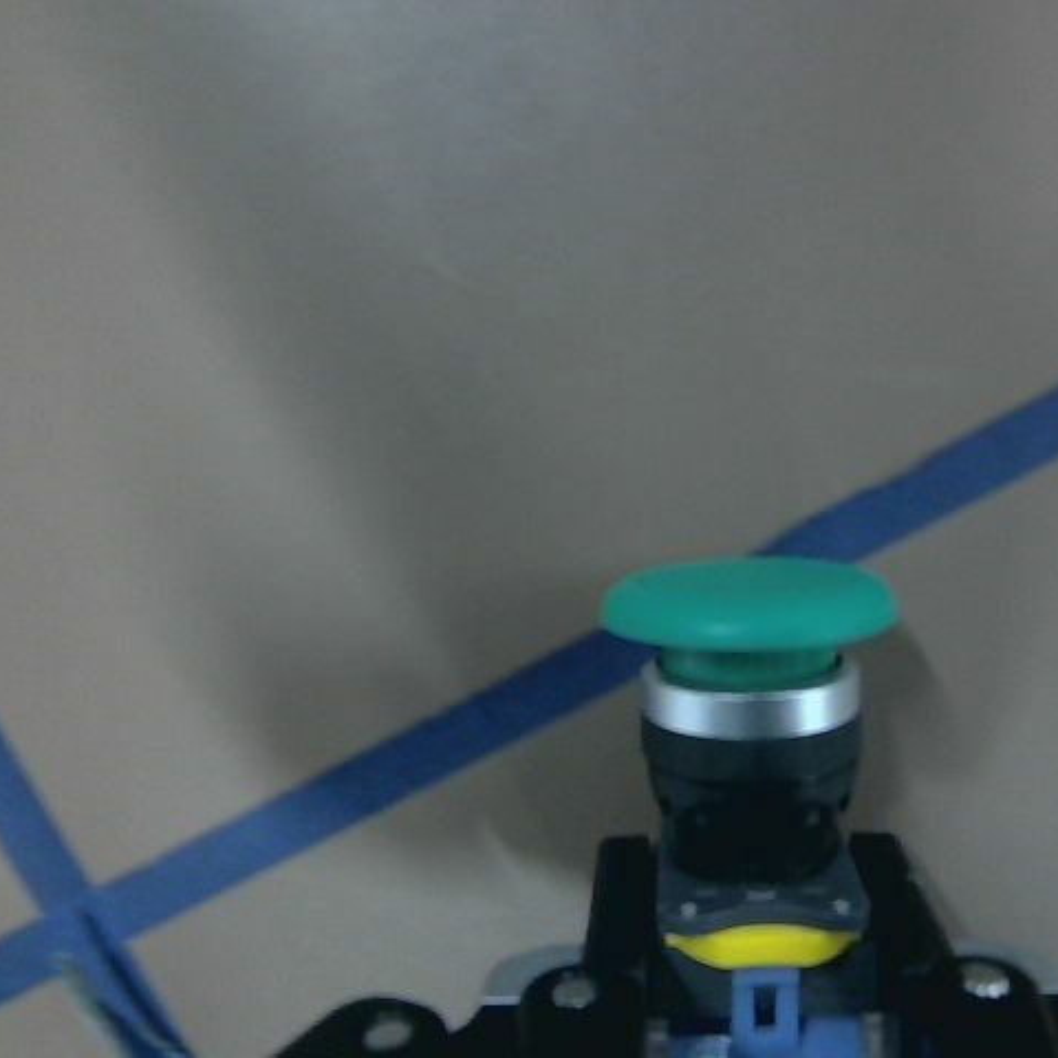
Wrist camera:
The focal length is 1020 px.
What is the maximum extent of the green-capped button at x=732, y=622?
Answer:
It comes to about 4.1 cm.
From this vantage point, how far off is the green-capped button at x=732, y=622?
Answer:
It's 13.5 cm away.
